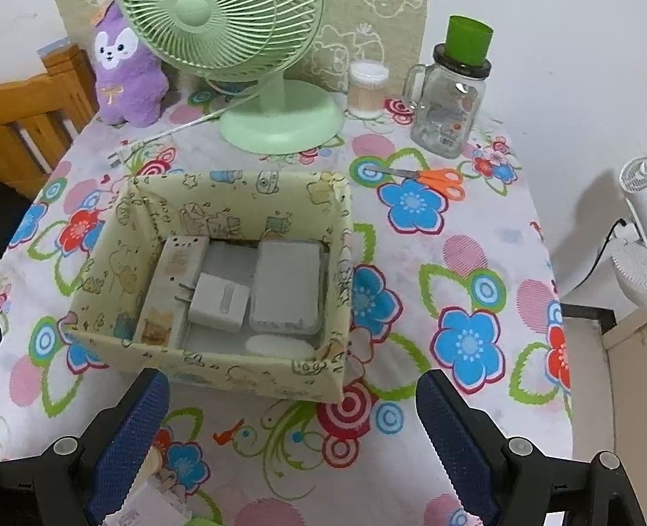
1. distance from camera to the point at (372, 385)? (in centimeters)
Roughly 28.1 cm.
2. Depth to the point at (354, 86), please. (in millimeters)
441 mm from the camera.
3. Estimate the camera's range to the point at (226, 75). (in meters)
0.333 m from the camera.
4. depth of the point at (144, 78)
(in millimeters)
416 mm from the camera.
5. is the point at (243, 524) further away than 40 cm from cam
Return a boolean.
false
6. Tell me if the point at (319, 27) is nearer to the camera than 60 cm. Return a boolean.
true
